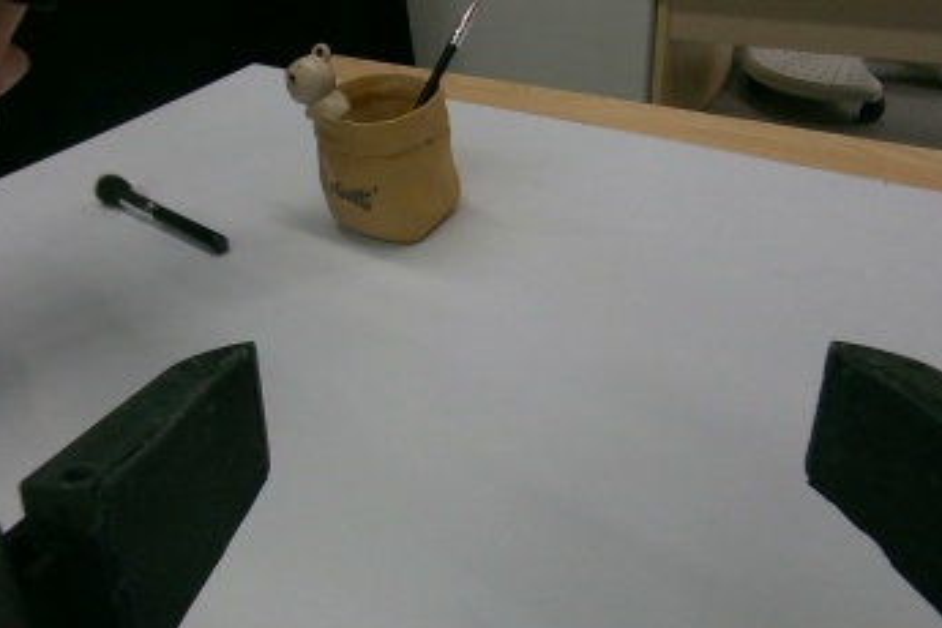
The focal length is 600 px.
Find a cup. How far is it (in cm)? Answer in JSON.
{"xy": [389, 173], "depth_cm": 32.5}
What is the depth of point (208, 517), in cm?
7.6
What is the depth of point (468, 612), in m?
0.194
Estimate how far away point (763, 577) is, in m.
0.192
